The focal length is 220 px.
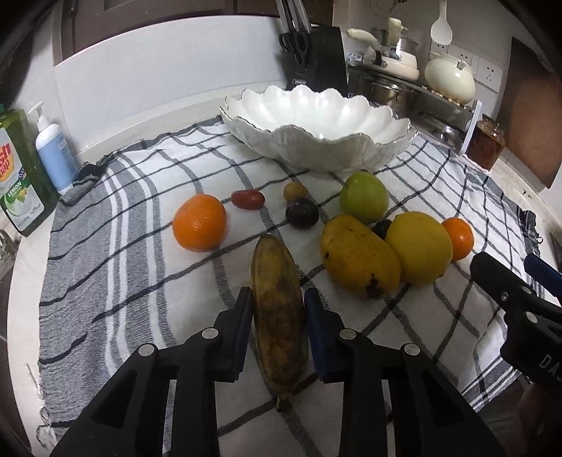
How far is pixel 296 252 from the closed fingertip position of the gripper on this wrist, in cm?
5.5

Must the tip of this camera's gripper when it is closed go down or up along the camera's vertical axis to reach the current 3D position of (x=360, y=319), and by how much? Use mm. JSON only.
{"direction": "down", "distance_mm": 23}

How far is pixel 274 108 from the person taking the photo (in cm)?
34.9

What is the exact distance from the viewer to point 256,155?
0.28 m

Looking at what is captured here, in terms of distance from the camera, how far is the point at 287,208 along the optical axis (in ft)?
0.63

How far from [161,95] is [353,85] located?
53.6 cm

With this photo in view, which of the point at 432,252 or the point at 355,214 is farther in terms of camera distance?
the point at 355,214

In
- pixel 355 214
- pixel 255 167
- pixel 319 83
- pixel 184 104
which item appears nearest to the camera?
pixel 355 214

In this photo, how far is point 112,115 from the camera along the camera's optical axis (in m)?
0.28

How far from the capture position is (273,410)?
0.326 feet

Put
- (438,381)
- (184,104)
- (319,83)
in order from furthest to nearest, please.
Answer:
(319,83) > (184,104) > (438,381)

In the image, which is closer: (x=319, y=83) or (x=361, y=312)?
(x=361, y=312)

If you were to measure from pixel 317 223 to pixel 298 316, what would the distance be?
11.3cm

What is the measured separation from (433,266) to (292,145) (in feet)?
0.54

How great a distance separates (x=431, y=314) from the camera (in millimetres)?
138

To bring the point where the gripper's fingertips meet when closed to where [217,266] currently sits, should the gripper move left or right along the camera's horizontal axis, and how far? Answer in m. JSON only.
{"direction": "left", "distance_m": 0.048}

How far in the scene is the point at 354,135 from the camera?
17.2 cm

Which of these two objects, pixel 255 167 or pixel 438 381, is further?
pixel 255 167

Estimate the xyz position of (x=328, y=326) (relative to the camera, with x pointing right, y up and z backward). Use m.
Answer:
(0.020, -0.035, -0.081)

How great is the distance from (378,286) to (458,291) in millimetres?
112

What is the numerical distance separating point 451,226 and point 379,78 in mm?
511

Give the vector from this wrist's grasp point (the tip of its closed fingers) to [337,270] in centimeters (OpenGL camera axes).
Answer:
(4.0, 1.3, -1.2)

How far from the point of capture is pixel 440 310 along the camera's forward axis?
139 millimetres

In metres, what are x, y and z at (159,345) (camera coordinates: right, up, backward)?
(-0.082, -0.074, -0.121)

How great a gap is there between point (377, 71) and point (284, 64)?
0.842 feet

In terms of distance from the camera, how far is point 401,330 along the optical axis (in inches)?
5.17

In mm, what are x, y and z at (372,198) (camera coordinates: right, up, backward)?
(82, 35, -173)
